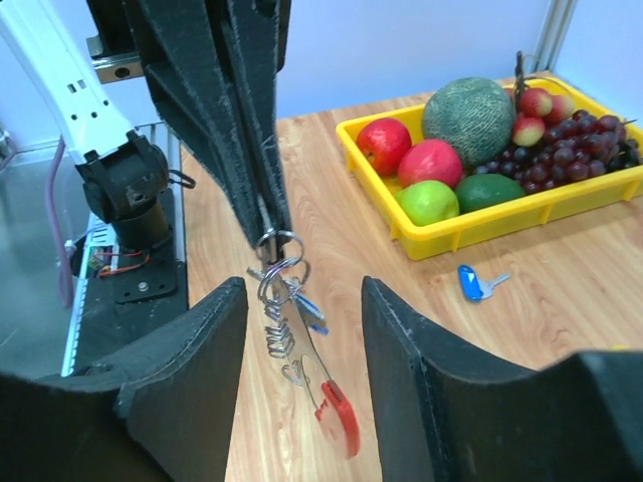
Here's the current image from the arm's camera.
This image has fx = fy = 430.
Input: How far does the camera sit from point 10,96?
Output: Point 10,96 sits about 664 millimetres away.
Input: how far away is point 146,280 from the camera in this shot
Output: Point 146,280 sits about 499 millimetres away.
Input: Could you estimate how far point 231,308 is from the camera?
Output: 119 millimetres, roughly.
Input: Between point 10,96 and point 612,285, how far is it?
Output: It comes to 882 millimetres.
